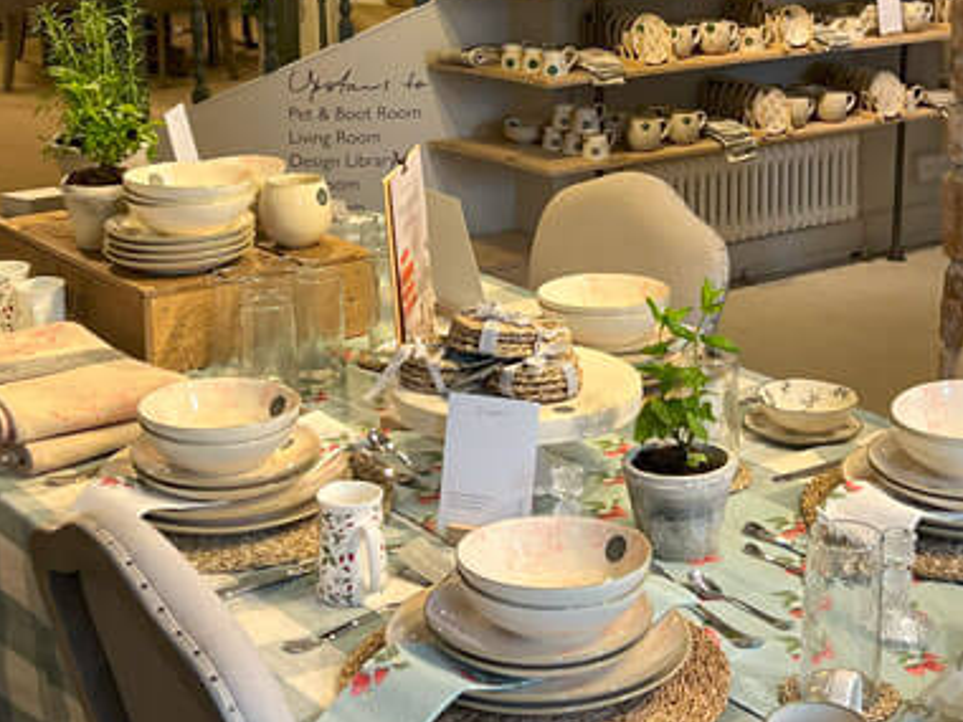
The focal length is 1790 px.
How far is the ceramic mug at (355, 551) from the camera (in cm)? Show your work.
Edges: (350, 478), (352, 609)
Physical size: about 12.8 cm
Size in pixels = sqrt((352 - 350)^2 + (609 - 478)^2) = 131 px
Distance = focal length * physical size / size in pixels = 1790 * 12.8 / 131 = 174.9 cm
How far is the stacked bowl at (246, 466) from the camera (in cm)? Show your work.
Edges: (126, 456), (337, 456)
Physical size: about 22.6 cm
Size in pixels = 337 - 126 = 211 px
Distance = focal length * physical size / size in pixels = 1790 * 22.6 / 211 = 191.7 cm
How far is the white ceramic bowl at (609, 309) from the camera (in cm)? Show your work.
Edges: (535, 298), (668, 298)
Physical size: about 17.7 cm
Size in pixels = 668 - 535 = 133 px
Distance = focal length * physical size / size in pixels = 1790 * 17.7 / 133 = 238.2 cm
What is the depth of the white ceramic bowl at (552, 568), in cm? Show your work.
Edges: (454, 562), (651, 562)
Physical size: about 17.7 cm
Size in pixels = 651 - 454 = 197 px
Distance = focal length * physical size / size in pixels = 1790 * 17.7 / 197 = 160.8 cm
